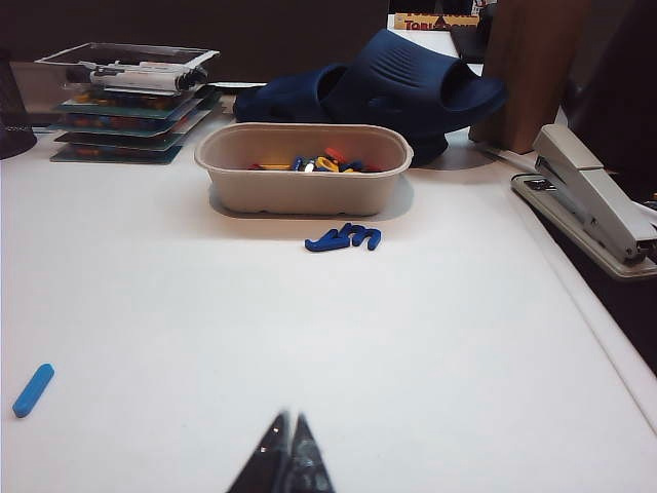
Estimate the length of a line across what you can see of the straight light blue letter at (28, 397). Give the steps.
True size ≈ 3.2 cm
Opposite edges: (16, 416), (50, 364)
Apparent size = √((50 − 16)² + (416 − 364)²) = 62 px
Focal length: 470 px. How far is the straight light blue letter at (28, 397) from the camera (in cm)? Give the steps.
Distance = focal length × true size ÷ apparent size = 470 × 3.2 ÷ 62 = 24.3 cm
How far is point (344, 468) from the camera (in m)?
0.223
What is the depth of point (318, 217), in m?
0.413
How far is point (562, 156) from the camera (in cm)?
39.4
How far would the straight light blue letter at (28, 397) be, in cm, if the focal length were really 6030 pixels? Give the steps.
Distance = focal length × true size ÷ apparent size = 6030 × 3.2 ÷ 62 = 311.2 cm
